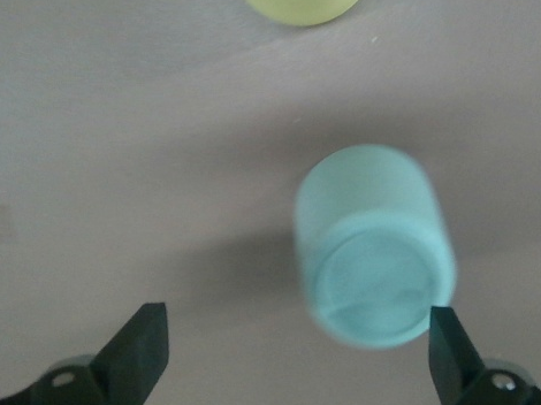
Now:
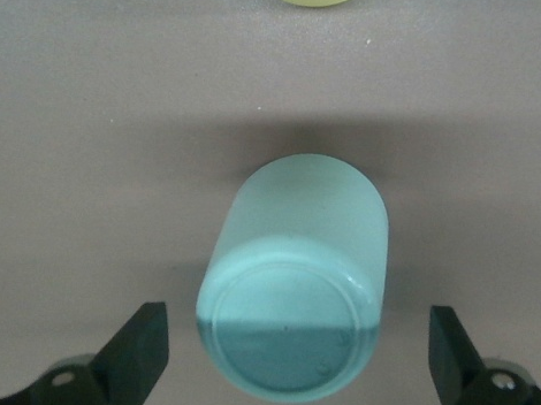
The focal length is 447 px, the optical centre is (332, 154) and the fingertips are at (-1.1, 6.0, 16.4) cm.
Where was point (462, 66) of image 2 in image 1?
[458, 38]
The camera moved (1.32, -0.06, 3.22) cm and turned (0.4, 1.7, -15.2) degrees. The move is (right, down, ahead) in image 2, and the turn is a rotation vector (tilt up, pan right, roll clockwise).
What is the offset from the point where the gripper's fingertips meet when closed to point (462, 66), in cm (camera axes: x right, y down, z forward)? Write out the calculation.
Match in image 1: (458, 38)
Lens distortion: small
Without the rotation = (458, 38) rotated by (-0.4, -1.7, 15.2) degrees = (469, 77)
Shift in y = 77 - 66 = 11 px
Pixels from centre = 77 - 154 = -77 px
Depth = (focal length * move down - pixels from centre * move ahead) / shift = (447 * (-0.06) - (-77) * 3.22) / 11 = (-26.82 - (-247.94)) / 11 = 221.12 / 11 = 20.1 cm
Right of the camera = (x - centre x) * depth / focal length = (462 - 332) * 20.1 / 447 = 5.8 cm
Down from the camera = (y - centre y) * depth / focal length = (66 - 154) * 20.1 / 447 = -4.0 cm
From the fingertips = (right, down, depth) - fingertips = (5.8, -4.0, 20.1) - (-1.1, 6.0, 16.4) = (6.9, -10.0, 3.7) cm
Between the fingers? no
